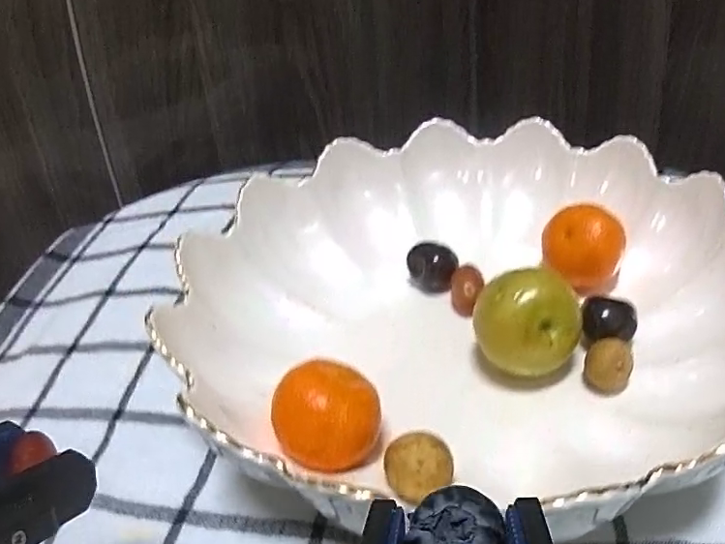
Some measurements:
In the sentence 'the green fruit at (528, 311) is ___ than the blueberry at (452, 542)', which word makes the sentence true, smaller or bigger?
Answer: bigger
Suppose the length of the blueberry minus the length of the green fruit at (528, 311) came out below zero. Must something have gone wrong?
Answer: no
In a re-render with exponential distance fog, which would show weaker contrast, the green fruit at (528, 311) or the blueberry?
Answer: the green fruit
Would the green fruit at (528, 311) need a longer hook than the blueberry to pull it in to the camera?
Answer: yes
